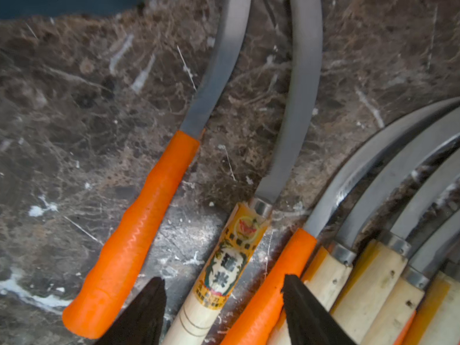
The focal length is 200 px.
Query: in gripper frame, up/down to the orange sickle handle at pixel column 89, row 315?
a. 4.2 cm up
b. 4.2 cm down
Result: b
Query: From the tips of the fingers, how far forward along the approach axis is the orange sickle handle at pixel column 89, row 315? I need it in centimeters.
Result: 1.1 cm
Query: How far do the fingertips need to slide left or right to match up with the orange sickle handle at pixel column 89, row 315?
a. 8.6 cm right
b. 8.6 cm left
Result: b
